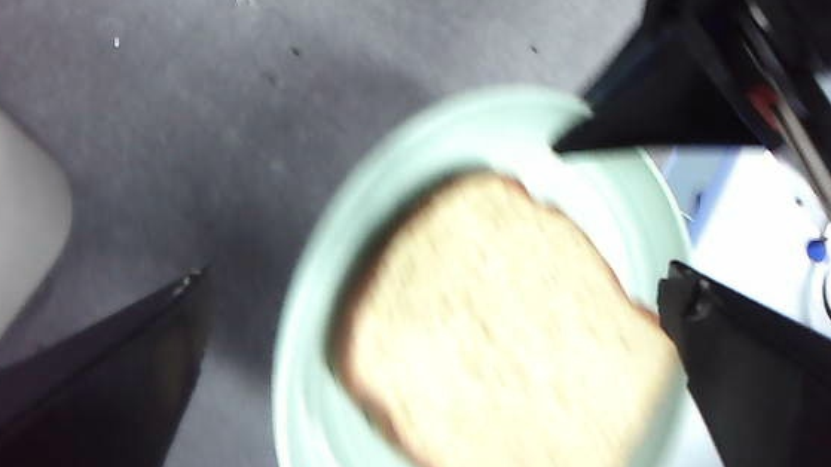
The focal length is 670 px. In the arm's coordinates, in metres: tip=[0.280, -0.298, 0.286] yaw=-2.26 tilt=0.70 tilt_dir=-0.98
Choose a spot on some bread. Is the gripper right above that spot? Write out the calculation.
Bread: at (506, 356)
Spot straight below the gripper: (376, 316)
Error right in the image ≈ 0.044 m
Error up in the image ≈ -0.012 m
Image right, in the arm's axes = (cos(yaw), sin(yaw)) = (cos(-2.26), sin(-2.26)) = (-0.636, -0.772)
Image up, in the arm's axes = (-sin(yaw), cos(yaw)) = (0.772, -0.636)
Move = error right × image right + error up × image up = 0.044 × (-0.636, -0.772) + (-0.012) × (0.772, -0.636) = (-0.037, -0.026) m
New position = tip + move = (0.280, -0.298) + (-0.037, -0.026) = (0.243, -0.324) m
Length of the move = √((-0.037)² + (-0.026)²) = 0.045 m
Lined up (within 0.02 m)? 0.045 ≥ 0.02, so no
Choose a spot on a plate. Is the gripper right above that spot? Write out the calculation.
Plate: at (311, 342)
Spot straight below the gripper: (376, 316)
Error right in the image ≈ -0.019 m
Error up in the image ≈ -0.008 m
Image right, in the arm's axes = (cos(yaw), sin(yaw)) = (cos(-2.26), sin(-2.26)) = (-0.636, -0.772)
Image up, in the arm's axes = (-sin(yaw), cos(yaw)) = (0.772, -0.636)
Move = error right × image right + error up × image up = -0.019 × (-0.636, -0.772) + (-0.008) × (0.772, -0.636) = (0.006, 0.020) m
New position = tip + move = (0.280, -0.298) + (0.006, 0.020) = (0.286, -0.278) m
Length of the move = √(0.006² + 0.020²) = 0.021 m
Lined up (within 0.02 m)? 0.021 ≥ 0.02, so no
